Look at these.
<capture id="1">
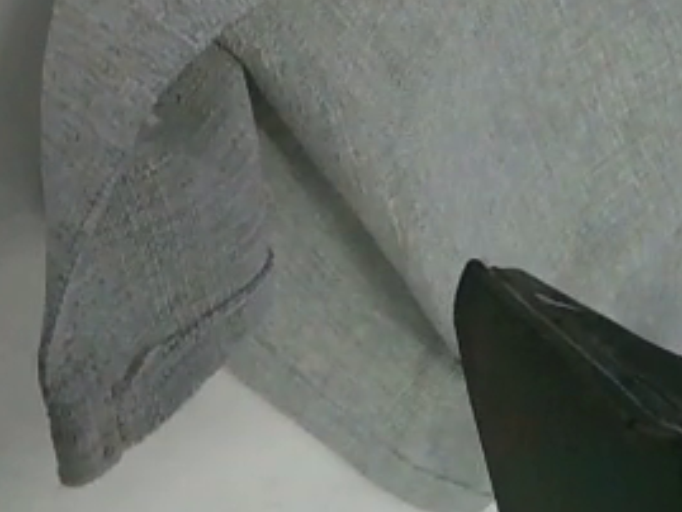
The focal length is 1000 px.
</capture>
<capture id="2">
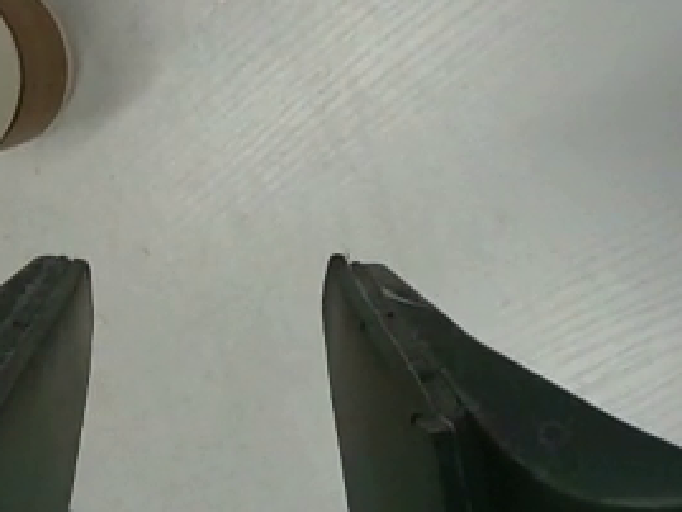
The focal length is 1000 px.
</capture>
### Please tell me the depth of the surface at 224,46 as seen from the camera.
36.4cm.

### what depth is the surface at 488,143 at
34.5cm.

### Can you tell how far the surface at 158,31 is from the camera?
37.0cm.

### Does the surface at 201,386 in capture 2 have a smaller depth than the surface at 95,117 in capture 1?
No.

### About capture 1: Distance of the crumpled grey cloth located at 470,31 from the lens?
24.6cm.

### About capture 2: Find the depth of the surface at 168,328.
40.3cm.

